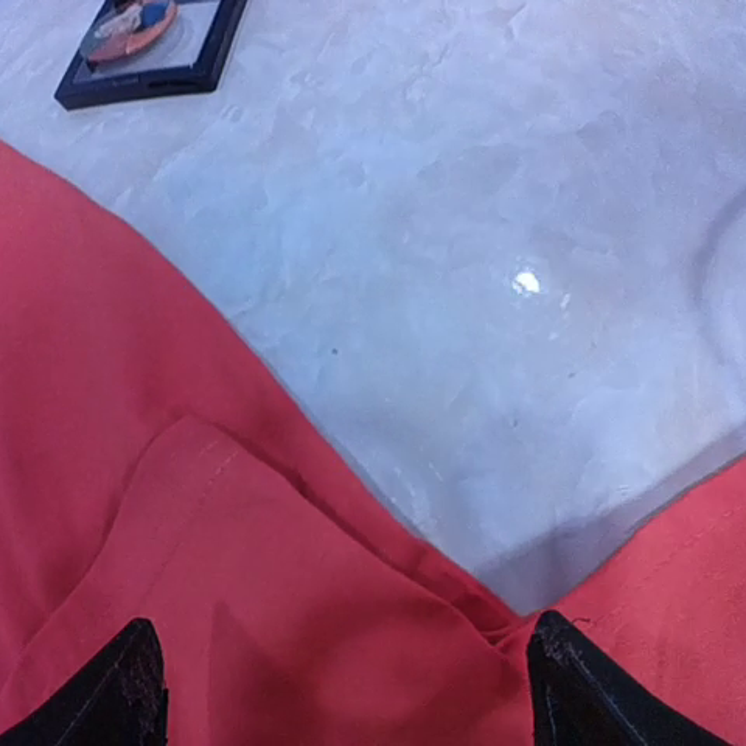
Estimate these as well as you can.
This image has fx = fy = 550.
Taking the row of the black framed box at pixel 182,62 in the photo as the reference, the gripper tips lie below it.
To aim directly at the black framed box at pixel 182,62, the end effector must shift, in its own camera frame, up.
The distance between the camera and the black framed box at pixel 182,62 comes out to 17.8 cm.
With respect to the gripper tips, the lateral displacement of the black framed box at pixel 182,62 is 5.9 cm left.
